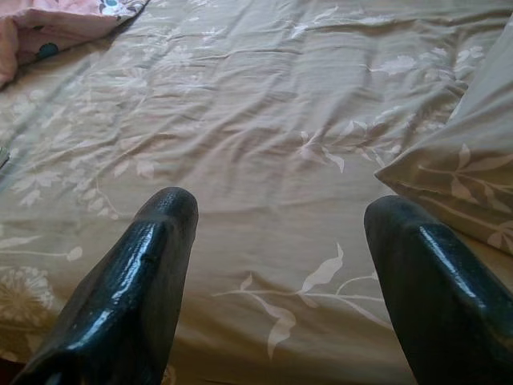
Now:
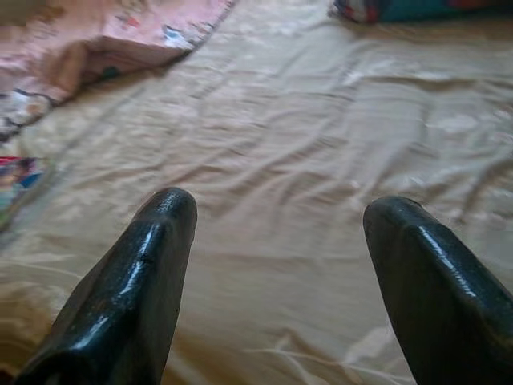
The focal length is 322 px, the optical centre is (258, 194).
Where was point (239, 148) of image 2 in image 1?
[191, 113]
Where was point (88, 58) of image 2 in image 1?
[20, 37]
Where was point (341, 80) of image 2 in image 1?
[287, 34]
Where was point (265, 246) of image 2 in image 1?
[224, 202]
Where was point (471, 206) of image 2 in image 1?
[409, 141]
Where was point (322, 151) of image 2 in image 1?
[272, 107]
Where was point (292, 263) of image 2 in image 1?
[249, 214]
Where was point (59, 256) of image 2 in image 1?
[26, 239]
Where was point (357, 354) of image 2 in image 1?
[312, 283]
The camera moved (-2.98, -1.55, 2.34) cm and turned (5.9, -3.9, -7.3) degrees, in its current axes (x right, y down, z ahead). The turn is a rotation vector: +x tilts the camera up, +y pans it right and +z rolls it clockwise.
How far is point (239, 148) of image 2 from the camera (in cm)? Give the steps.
In image 1: (191, 113)
Lens distortion: small
Corrected for the turn = (191, 113) rotated by (-5.9, 3.9, 7.3) degrees = (223, 142)
Shift in x = 223 - 239 = -16 px
Pixels from centre = 223 - 258 = -35 px
Depth = (focal length * move right - pixels from centre * move ahead) / shift = (322 * (-2.98) - (-35) * 2.34) / (-16) = (-959.56 - (-81.9)) / (-16) = -877.66 / (-16) = 54.9 cm
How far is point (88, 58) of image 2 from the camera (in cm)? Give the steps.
In image 1: (20, 37)
Lens distortion: small
Corrected for the turn = (20, 37) rotated by (-5.9, 3.9, 7.3) degrees = (80, 57)
Shift in x = 80 - 88 = -8 px, too small to triangulate
Depth by eye: about 72.6 cm
